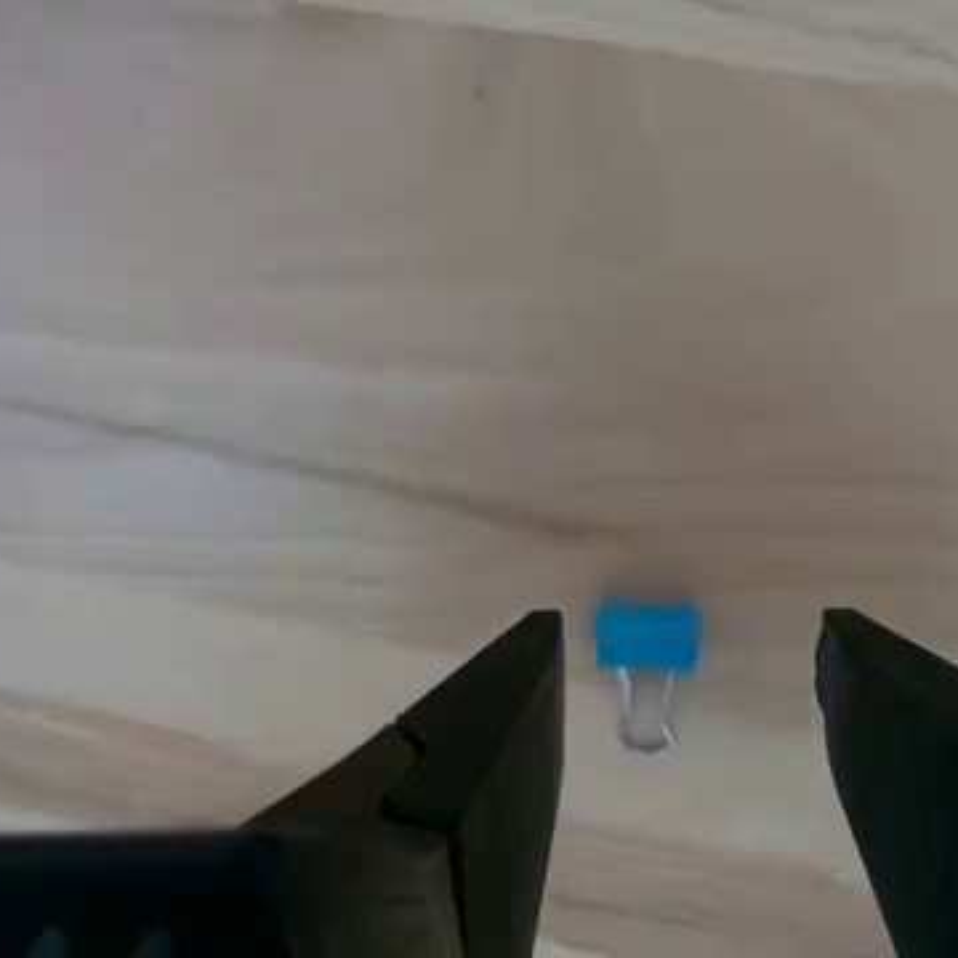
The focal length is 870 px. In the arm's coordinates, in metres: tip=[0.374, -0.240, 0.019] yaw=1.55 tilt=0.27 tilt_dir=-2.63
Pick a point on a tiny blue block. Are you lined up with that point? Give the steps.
Tiny blue block: pixel (650, 639)
Spot straight below the gripper: (689, 607)
Offset right in the picture: about -0.006 m
Offset up in the picture: about -0.004 m
Picture right, in the arm's axes = (cos(yaw), sin(yaw)) = (cos(1.55), sin(1.55)) = (0.021, 1.000)
Picture up, in the arm's axes = (-sin(yaw), cos(yaw)) = (-1.000, 0.021)
Move = offset right * picture right + offset up * picture up = -0.006 * (0.021, 1.000) + (-0.004) * (-1.000, 0.021) = (0.004, -0.006) m
Goal = tip + move = (0.374, -0.240) + (0.004, -0.006) = (0.378, -0.246) m
Length of the move = sqrt(0.004^2 + (-0.006)^2) = 0.007 m
Lined up (within 0.02 m)? 0.007 < 0.02, so yes
